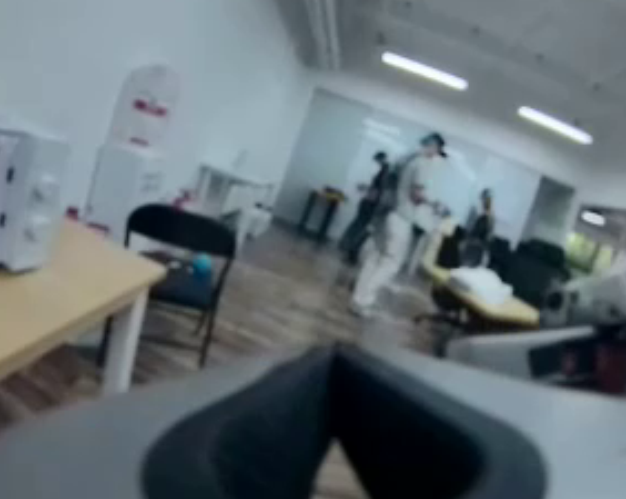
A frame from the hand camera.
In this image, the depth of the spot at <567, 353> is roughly 0.18 m.
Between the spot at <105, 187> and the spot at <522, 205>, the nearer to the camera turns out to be the spot at <105, 187>.
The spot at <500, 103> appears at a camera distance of 4.78 m.
